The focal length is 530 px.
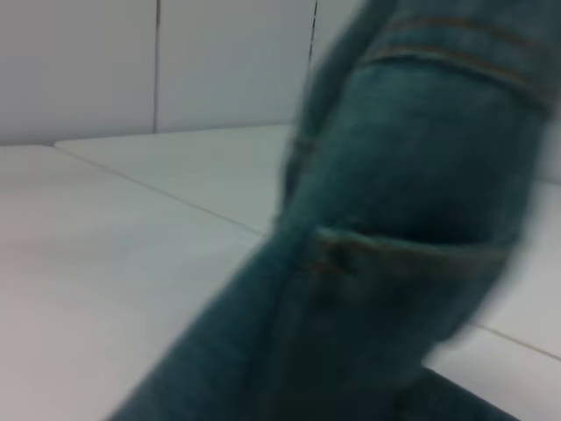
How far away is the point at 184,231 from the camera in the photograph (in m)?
0.490

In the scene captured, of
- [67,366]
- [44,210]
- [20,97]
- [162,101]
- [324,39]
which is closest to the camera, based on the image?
[67,366]

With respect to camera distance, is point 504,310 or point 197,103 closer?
point 504,310

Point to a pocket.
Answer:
(412, 253)

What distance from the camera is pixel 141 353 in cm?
30.3

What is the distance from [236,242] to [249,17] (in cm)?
61.9

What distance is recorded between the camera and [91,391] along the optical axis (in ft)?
0.876

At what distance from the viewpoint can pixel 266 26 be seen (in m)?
1.007

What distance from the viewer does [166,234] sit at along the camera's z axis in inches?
18.80

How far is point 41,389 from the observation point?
26.4 cm

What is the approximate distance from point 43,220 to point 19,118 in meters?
0.302

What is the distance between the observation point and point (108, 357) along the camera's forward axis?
0.296 m

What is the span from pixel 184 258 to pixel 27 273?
4.50 inches

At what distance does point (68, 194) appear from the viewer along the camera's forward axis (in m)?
0.549

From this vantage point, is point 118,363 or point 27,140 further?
point 27,140

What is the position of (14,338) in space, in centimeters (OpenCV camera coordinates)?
(-15.3, 7.1, 30.2)

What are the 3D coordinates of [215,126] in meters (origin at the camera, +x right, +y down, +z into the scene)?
(-0.131, -0.158, 0.984)

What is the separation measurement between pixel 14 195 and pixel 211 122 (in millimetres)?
487
